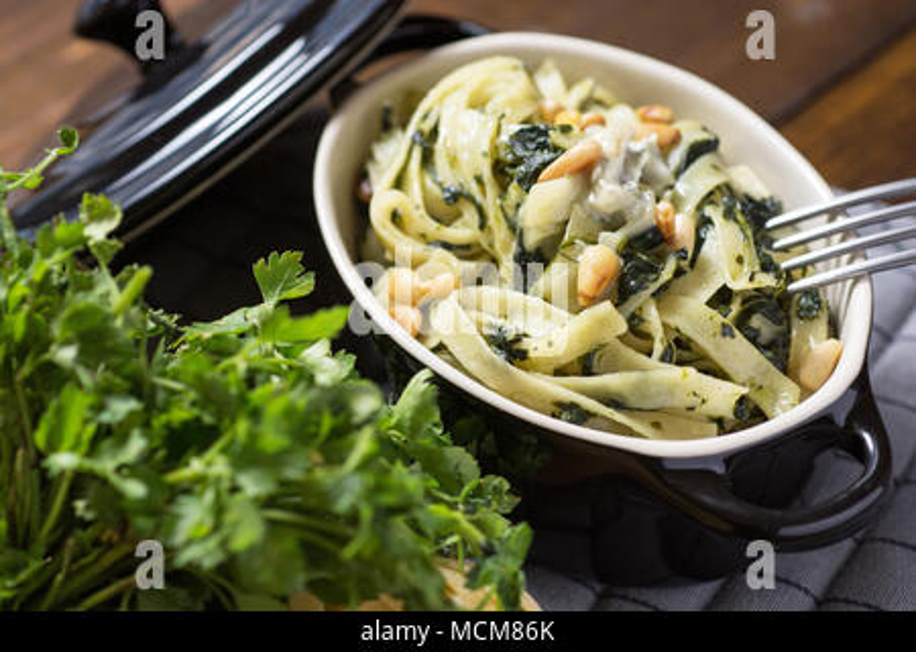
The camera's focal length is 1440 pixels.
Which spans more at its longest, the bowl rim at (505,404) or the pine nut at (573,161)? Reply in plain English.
Probably the bowl rim.
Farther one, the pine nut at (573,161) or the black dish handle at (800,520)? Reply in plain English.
Farther: the pine nut
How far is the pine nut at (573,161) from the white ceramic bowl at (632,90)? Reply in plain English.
Estimated: 2.5 inches.
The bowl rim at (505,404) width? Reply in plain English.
I'd put it at 3.4 inches.
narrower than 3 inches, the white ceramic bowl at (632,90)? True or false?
false
